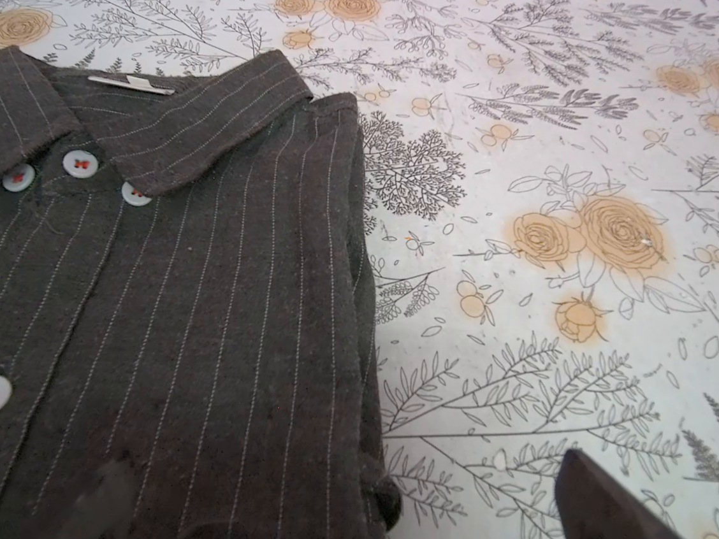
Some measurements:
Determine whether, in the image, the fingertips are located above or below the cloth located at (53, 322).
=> below
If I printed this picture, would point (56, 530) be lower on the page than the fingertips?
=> yes
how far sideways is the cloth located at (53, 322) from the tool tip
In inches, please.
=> 3.6in to the left
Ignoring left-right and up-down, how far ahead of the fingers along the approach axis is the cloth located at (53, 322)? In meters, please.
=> roughly 0.047m
